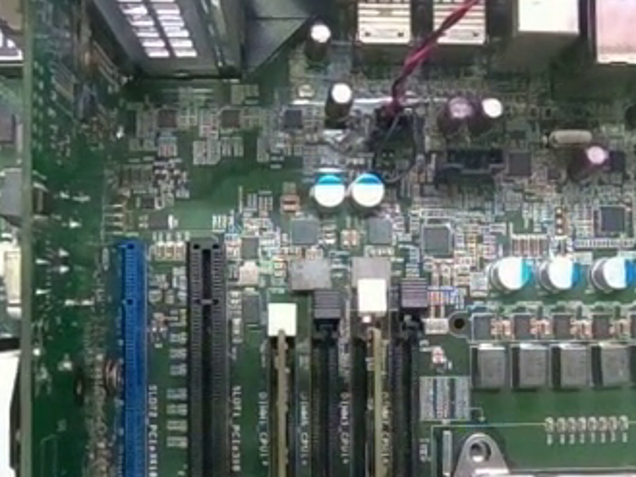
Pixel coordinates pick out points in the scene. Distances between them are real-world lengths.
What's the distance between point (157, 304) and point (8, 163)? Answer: 5.2 centimetres
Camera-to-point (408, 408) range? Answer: 18.9 centimetres
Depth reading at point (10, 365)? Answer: 12.5 centimetres
